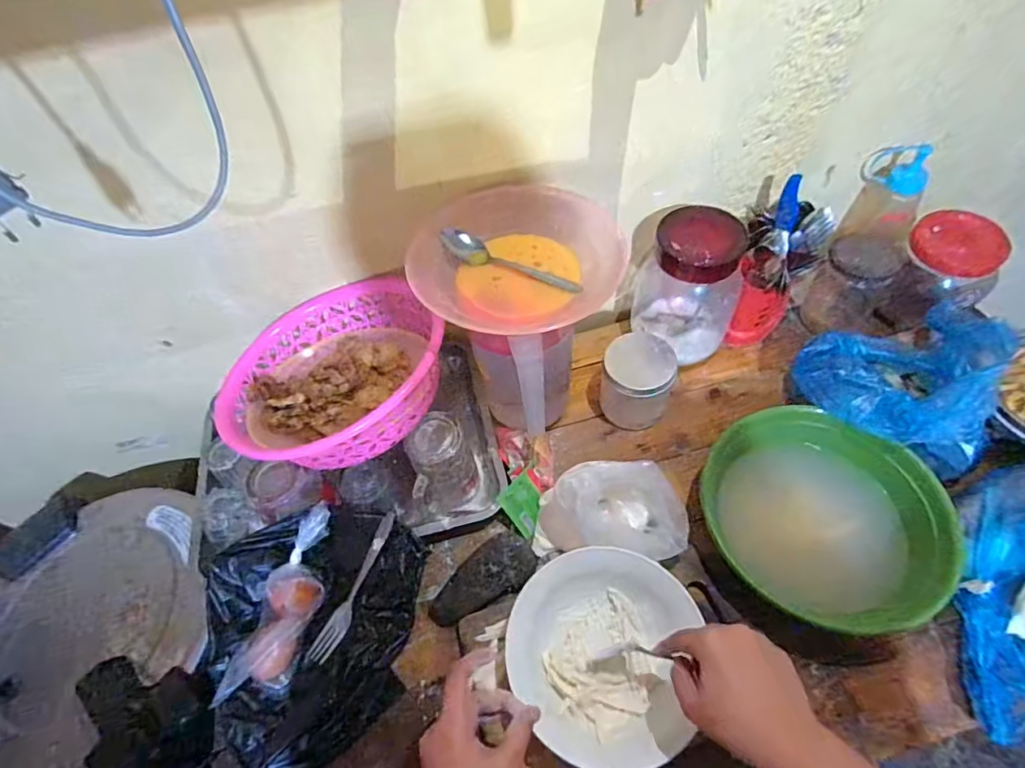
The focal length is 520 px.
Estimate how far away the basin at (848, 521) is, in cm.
57.2
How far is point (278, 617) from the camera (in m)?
0.53
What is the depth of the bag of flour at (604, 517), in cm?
58.4
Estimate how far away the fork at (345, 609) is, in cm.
56.9
